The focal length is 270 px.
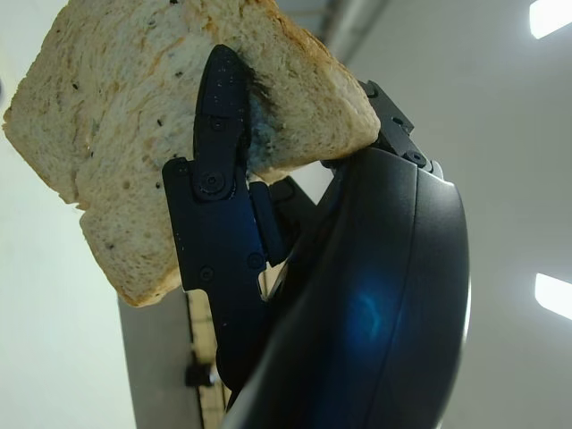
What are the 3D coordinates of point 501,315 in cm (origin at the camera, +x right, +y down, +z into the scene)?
(167.8, 78.5, 198.9)

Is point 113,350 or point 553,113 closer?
point 113,350

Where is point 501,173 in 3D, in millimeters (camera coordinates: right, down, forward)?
(1757, -294, 2094)

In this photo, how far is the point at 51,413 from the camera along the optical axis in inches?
14.62

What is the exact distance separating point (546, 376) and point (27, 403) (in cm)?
268.7

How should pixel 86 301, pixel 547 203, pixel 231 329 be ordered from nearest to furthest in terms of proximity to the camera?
pixel 231 329 → pixel 86 301 → pixel 547 203

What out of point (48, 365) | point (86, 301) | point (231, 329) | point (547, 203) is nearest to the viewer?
point (231, 329)

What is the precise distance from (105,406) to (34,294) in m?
0.28

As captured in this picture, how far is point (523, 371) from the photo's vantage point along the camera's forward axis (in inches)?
72.50

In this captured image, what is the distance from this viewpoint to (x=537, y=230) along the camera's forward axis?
72.76 inches

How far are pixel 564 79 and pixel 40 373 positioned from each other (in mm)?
2910

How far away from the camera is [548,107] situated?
1844 mm

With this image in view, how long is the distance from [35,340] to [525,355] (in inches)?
105.30

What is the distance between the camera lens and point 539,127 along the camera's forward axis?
1893 mm

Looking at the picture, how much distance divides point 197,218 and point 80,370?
0.55 meters

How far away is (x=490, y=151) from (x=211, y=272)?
9.189ft

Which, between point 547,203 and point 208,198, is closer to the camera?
point 208,198

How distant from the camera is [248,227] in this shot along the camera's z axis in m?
0.08

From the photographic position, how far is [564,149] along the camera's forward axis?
5.710 ft

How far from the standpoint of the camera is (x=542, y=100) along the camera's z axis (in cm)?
188.0

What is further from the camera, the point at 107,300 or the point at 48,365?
the point at 107,300

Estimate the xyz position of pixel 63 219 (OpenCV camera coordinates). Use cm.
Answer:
(-35.9, 1.4, 44.6)

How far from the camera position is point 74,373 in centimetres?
43.1
